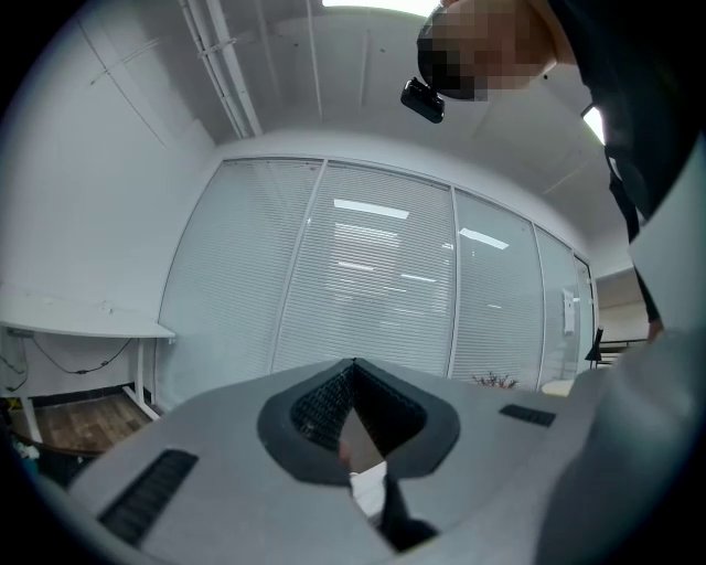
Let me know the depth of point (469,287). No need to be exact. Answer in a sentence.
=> From the viewpoint of this photo, point (469,287) is 100 centimeters away.
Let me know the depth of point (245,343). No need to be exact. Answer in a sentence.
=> From the viewpoint of this photo, point (245,343) is 87 centimeters away.
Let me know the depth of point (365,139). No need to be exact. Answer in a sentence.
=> From the viewpoint of this photo, point (365,139) is 126 centimeters away.
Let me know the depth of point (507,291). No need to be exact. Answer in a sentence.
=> From the viewpoint of this photo, point (507,291) is 101 centimeters away.
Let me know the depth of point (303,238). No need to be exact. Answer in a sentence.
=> From the viewpoint of this photo, point (303,238) is 102 centimeters away.
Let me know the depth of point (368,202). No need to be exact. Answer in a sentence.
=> From the viewpoint of this photo, point (368,202) is 110 centimeters away.
